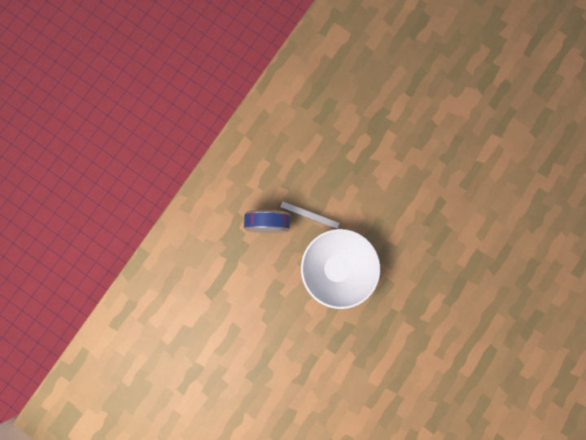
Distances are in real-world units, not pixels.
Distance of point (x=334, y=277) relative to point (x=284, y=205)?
166 mm
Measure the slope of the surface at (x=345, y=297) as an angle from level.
54°
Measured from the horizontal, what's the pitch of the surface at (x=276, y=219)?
26°
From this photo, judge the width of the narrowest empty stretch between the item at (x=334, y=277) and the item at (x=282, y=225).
47 mm
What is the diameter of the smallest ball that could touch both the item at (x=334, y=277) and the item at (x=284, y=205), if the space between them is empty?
26 mm
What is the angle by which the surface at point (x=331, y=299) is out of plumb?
32°
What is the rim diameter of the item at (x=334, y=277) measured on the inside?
134 mm
